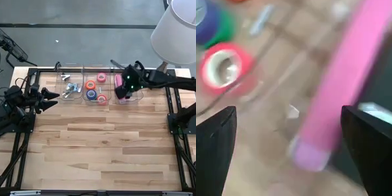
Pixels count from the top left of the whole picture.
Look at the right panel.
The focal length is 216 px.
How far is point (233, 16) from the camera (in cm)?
29.2
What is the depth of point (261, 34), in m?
0.277
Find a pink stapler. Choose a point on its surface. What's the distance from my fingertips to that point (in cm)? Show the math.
Where the fingertips would meet: at (291, 114), depth ≈ 10.9 cm
Pink stapler: at (346, 71), depth ≈ 17.5 cm
Ahead = object depth − fingertip depth = 17.5 − 10.9 = 6.6 cm
Right of the fingertips ≈ 5.1 cm
Down from the fingertips ≈ -2.3 cm
Total distance = √(ahead² + right² + down²) = √(6.6² + 5.1² + (-2.3)²) = 8.7 cm
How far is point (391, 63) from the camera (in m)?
0.231
